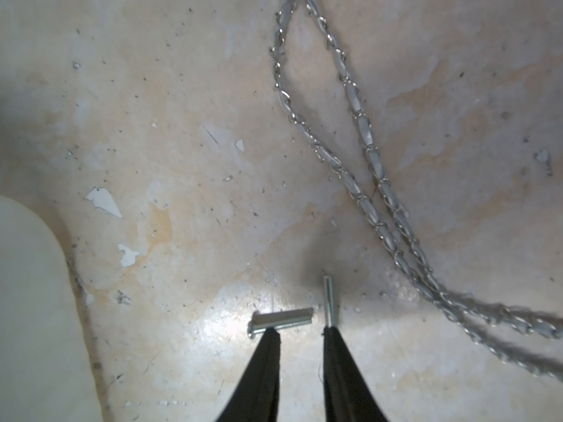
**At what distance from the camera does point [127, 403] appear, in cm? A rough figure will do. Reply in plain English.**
Point [127, 403] appears at a camera distance of 14 cm.

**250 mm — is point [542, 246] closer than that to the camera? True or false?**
True.

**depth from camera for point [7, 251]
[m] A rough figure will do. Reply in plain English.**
The estimated depth of point [7, 251] from the camera is 0.10 m.

